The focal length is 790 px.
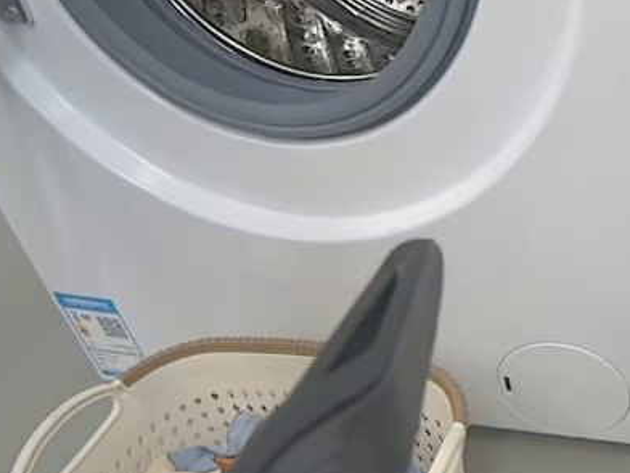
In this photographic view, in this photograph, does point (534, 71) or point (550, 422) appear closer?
point (534, 71)

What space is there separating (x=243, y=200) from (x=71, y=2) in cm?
17.6

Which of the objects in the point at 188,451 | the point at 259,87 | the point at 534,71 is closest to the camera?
the point at 534,71

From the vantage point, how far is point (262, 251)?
0.64 metres

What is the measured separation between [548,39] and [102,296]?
47.8cm

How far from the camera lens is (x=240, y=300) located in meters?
0.69

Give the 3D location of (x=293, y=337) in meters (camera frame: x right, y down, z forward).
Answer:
(-0.014, 0.080, 0.687)

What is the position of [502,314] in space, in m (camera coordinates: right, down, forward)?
(0.130, 0.058, 0.569)

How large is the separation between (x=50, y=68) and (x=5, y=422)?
0.39 m

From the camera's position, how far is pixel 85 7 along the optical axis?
1.919 feet

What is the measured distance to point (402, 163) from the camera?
548 millimetres

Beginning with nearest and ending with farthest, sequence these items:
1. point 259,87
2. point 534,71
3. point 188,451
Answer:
point 534,71, point 259,87, point 188,451

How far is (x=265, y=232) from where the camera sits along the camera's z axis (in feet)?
2.05

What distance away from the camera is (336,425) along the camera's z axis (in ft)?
0.26

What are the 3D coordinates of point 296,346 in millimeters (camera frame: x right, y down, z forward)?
(-10, 81, 633)

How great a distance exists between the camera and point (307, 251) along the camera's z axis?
617mm

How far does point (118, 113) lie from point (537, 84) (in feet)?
1.04

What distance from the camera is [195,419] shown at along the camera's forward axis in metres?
0.69

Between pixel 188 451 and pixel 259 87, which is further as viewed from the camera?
pixel 188 451

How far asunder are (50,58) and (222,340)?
23.9cm

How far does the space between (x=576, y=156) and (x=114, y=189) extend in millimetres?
362

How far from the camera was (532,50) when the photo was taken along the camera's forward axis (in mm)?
446
